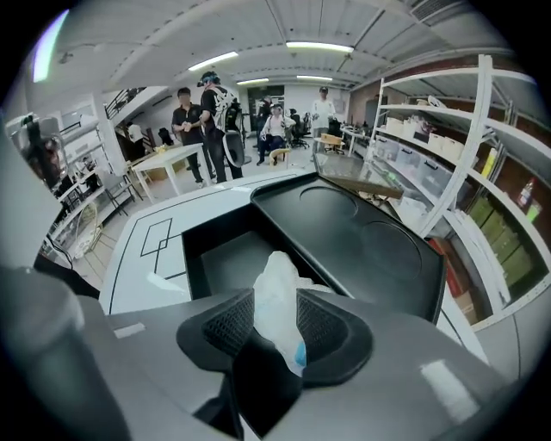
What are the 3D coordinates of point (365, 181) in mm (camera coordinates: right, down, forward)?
(562, -260, 695)

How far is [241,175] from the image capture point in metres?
1.779

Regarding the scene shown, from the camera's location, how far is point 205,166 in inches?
56.43

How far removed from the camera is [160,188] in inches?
84.80

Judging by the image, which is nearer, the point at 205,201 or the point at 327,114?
the point at 205,201

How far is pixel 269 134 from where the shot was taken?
2489 mm

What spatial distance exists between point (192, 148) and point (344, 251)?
1.675 meters

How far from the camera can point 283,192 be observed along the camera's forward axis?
189 mm

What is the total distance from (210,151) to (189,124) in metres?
0.468

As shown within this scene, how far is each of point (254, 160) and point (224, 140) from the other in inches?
64.82

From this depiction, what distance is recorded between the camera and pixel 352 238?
128 millimetres

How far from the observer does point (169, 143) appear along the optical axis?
400.8cm

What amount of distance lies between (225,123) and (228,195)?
1.459m

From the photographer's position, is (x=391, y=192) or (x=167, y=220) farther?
(x=391, y=192)

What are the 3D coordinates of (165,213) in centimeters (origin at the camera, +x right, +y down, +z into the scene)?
(-28.3, -2.5, 27.7)

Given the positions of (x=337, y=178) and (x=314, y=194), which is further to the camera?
(x=337, y=178)

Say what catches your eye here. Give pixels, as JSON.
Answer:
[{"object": "crumpled white packet", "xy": [276, 289]}]

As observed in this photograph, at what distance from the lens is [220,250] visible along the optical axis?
0.612 ft
